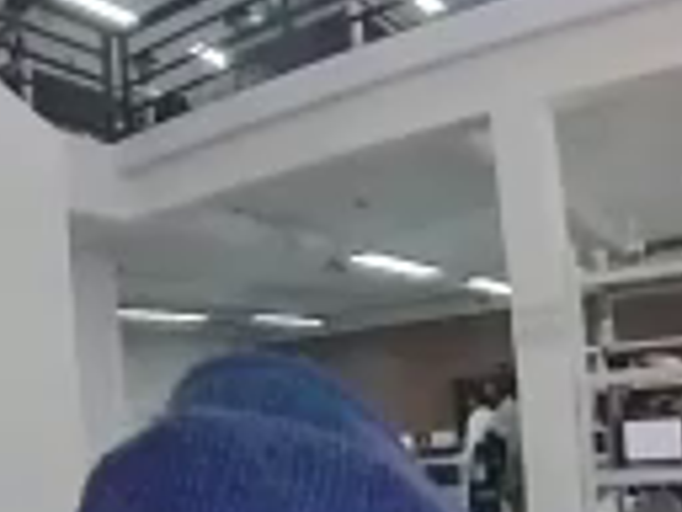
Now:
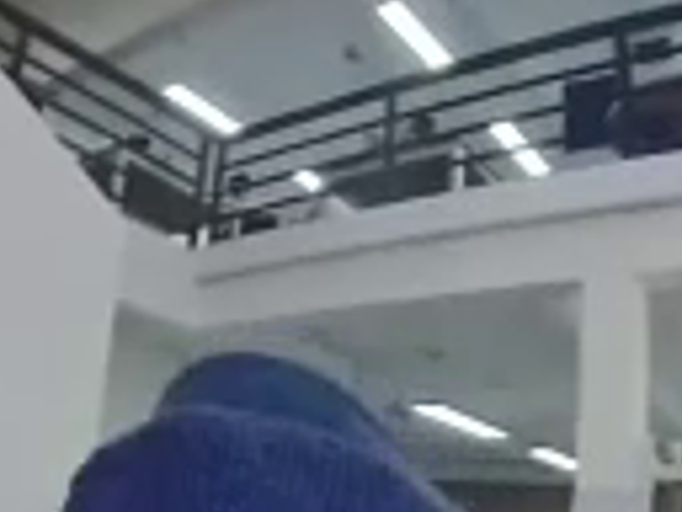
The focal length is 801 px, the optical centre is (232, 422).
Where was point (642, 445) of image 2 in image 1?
[566, 257]
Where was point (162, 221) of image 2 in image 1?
[78, 122]
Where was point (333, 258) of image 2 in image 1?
[249, 130]
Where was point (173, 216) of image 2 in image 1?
[87, 114]
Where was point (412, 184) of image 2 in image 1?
[315, 44]
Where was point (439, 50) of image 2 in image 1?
out of view
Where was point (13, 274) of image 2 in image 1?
out of view
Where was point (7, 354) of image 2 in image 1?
out of view
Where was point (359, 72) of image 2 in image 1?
out of view
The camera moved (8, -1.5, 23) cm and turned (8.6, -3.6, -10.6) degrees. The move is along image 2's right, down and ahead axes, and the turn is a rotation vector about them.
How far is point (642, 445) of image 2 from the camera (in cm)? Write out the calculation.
Match in image 1: (566, 257)
Lens distortion: too large to triangulate
Depth by eye: about 283.8 cm
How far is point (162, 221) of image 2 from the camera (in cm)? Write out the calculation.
Match in image 1: (78, 122)
Lens distortion: too large to triangulate
Depth by eye: about 481.6 cm
